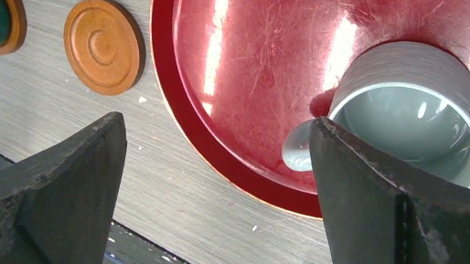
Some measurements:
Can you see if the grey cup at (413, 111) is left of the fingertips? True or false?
false
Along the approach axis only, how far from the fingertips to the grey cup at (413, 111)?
about 91 mm
